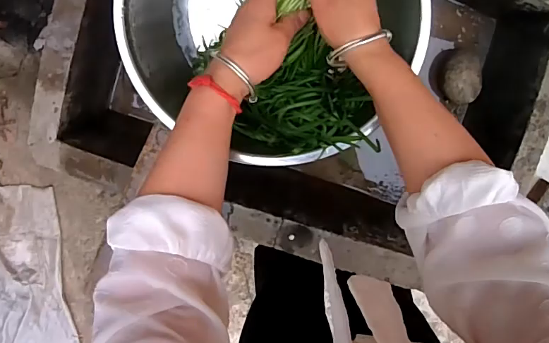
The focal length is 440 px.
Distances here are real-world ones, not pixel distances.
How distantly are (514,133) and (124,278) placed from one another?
0.588 m

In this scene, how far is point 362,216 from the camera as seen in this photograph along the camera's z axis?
715mm

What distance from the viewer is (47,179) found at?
49.23 inches

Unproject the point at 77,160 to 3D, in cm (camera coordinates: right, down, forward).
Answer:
(-30.4, -1.5, 62.3)

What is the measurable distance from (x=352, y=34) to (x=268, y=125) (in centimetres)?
15.9

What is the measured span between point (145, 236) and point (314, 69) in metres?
0.283

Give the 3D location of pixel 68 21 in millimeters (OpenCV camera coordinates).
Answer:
(-298, -217, 555)

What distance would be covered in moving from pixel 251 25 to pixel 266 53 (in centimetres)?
3.3

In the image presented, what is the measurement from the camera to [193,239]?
33.9cm

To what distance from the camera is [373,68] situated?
0.363 m

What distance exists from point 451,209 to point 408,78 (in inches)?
4.59

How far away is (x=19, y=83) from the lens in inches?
45.84

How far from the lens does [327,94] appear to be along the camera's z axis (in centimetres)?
49.0

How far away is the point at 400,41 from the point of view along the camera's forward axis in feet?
1.603

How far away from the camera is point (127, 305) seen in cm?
30.6

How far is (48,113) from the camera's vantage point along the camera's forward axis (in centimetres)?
59.7

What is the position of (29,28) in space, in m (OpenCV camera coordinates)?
(-0.738, -0.427, 1.112)

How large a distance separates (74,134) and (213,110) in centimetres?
38.8
